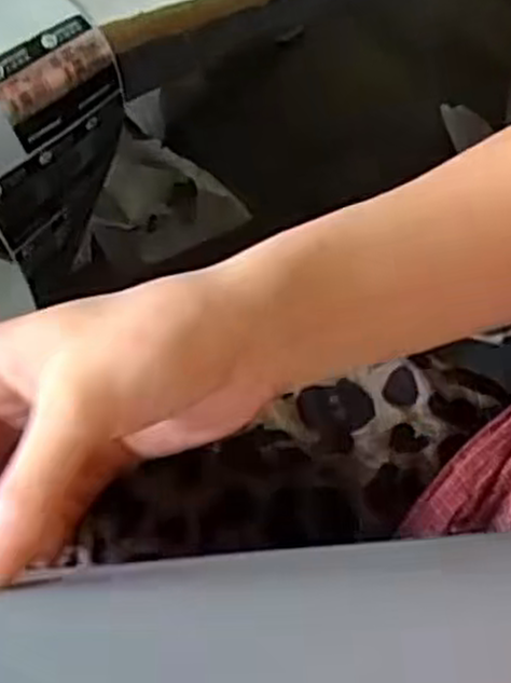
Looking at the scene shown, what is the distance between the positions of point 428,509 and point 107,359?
185mm

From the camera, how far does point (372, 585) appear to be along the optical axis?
30.0 centimetres

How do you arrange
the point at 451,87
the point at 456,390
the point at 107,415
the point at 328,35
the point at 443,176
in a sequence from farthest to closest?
the point at 451,87, the point at 328,35, the point at 456,390, the point at 443,176, the point at 107,415

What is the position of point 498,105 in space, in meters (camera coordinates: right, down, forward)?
(0.382, -0.370, 1.294)

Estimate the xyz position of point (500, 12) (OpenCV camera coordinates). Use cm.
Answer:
(35.4, -47.4, 117.4)

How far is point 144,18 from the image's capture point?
0.434 metres

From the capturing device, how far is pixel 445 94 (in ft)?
4.030

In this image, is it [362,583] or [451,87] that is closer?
[362,583]

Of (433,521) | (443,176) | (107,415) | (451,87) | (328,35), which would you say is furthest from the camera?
(451,87)

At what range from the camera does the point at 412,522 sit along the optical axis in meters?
0.389

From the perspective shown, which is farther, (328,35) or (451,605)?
(328,35)

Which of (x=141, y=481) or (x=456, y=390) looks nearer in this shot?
(x=141, y=481)

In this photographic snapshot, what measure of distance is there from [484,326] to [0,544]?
19.9cm

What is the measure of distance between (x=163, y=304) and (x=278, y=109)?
90.9 cm

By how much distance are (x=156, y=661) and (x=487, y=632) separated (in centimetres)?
10.7

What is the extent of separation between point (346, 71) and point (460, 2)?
0.188 metres

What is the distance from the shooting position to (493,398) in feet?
1.391

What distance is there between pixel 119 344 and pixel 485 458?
0.199m

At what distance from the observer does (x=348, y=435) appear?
40.0cm

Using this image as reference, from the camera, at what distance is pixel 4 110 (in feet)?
1.381

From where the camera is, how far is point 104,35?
0.431 metres

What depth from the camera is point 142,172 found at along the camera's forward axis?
1087mm

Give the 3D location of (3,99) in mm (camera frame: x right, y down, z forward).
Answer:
(-128, -123, 418)
